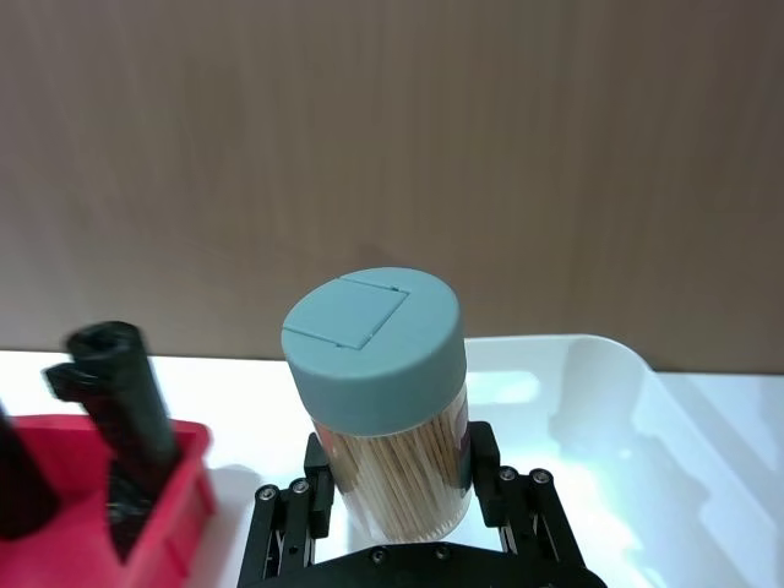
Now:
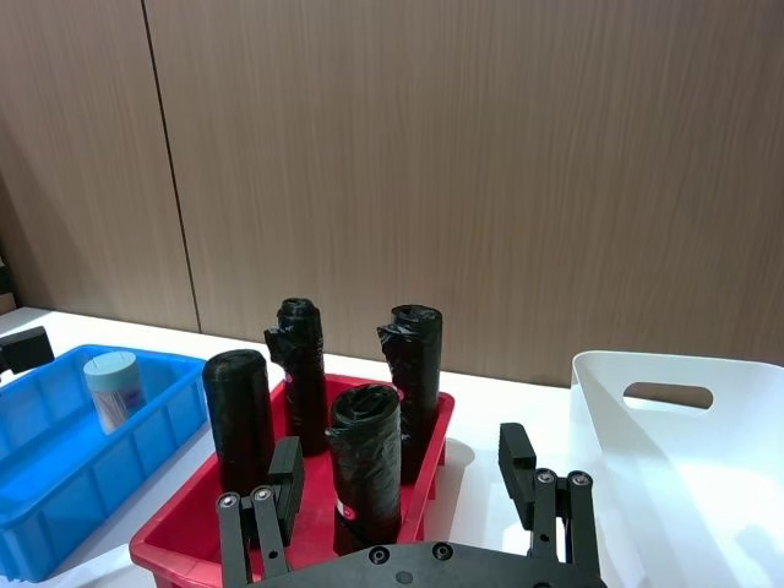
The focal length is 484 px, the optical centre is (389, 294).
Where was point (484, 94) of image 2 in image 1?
out of view
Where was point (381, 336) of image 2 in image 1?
[52, 382]
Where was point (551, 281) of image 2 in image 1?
[353, 241]
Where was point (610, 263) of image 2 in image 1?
[419, 214]
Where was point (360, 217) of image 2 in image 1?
[86, 176]
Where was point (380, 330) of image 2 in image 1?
[47, 373]
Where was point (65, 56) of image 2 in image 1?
out of view
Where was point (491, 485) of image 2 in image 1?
hidden
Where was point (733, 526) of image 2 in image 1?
hidden
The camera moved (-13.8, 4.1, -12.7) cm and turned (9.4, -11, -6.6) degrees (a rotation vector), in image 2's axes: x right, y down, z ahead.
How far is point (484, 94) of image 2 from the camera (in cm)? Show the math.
Same point in image 1: out of view, so can't triangulate
Depth by eye ≈ 51.8 cm
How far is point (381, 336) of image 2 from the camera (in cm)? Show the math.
Same point in image 1: (52, 382)
Lens distortion: small
Without the rotation = (52, 382) rotated by (-9.4, 11, 6.6) degrees = (155, 421)
Parallax in x = 155 - 381 = -226 px
Pixels from centre = 155 - 389 = -234 px
Depth = (focal length × move right - pixels from centre × move ahead) / parallax = (484 × (-13.8) - (-234) × (-12.7)) / (-226) = (-6679.2 - 2971.8) / (-226) = -9651 / (-226) = 42.7 cm
